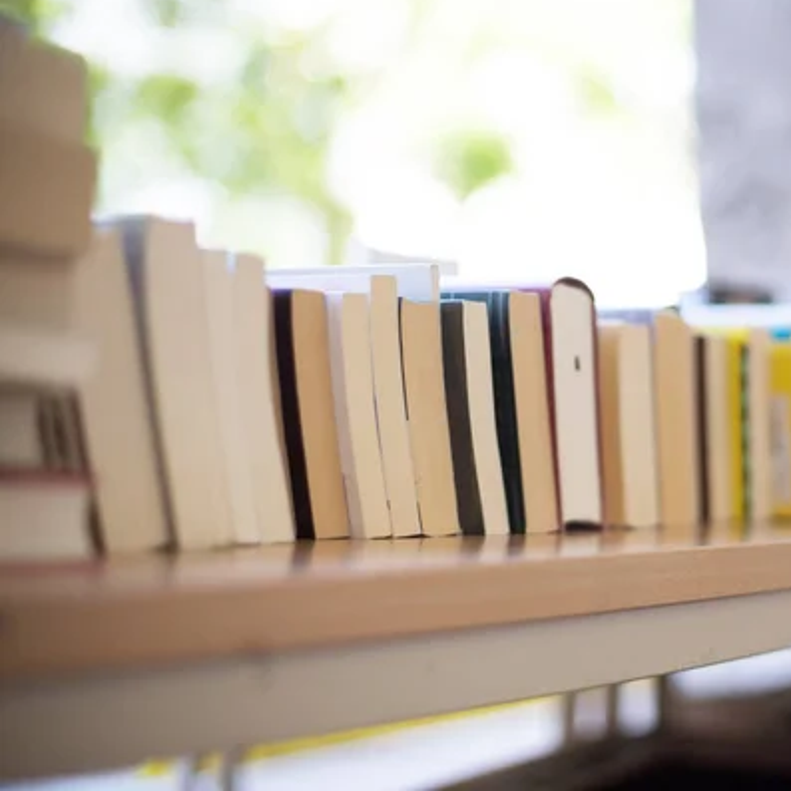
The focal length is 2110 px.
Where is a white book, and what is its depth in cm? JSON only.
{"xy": [180, 377], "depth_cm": 141.1}
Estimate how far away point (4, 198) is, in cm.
123.3
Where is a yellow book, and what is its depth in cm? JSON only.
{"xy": [786, 429], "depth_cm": 224.4}
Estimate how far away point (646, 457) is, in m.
1.929
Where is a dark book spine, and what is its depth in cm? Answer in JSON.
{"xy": [291, 413], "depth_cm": 152.5}
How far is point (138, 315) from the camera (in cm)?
140.5
